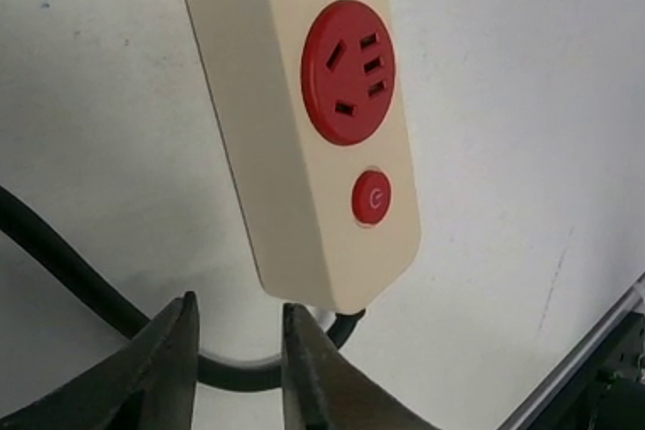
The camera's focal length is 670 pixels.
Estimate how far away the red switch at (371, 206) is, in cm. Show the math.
True span: about 1.6 cm
Edges: (371, 170), (371, 226)
Span in pixels = 226 - 170 = 56 px
Depth = focal length * true span / span in pixels = 670 * 1.6 / 56 = 19.1 cm
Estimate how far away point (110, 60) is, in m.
0.156
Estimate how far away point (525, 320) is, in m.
0.354
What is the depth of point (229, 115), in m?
0.177
